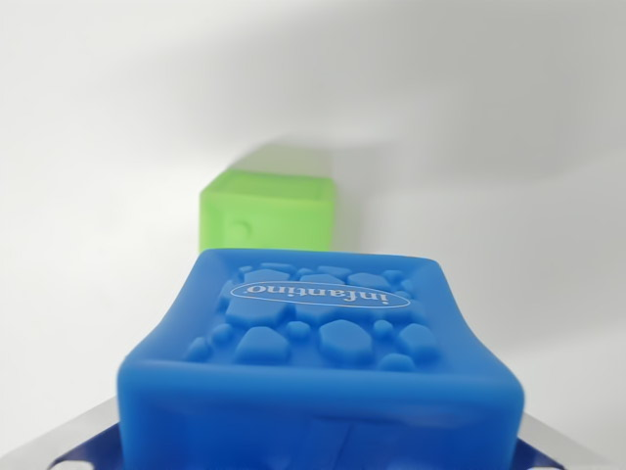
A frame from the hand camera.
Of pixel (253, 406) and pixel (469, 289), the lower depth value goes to pixel (253, 406).
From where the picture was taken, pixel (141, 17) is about 8.9 inches away.
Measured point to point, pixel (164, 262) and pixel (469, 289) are 6.3 inches apart.
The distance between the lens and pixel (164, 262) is 10.2 inches.
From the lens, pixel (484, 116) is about 9.3 inches away.
